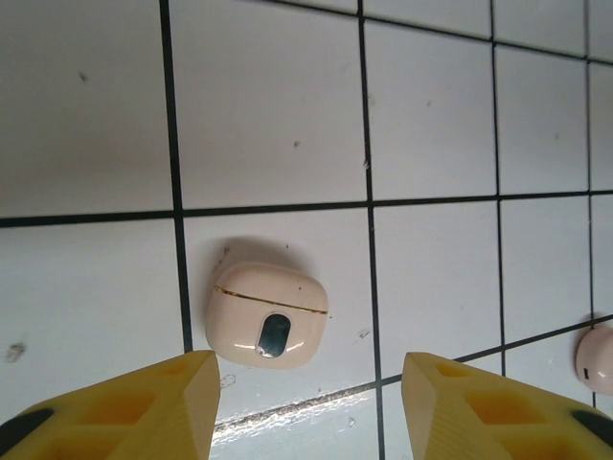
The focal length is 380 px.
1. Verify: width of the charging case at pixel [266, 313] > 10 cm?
No.
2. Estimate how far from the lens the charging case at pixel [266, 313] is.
Maybe 15.9 cm.
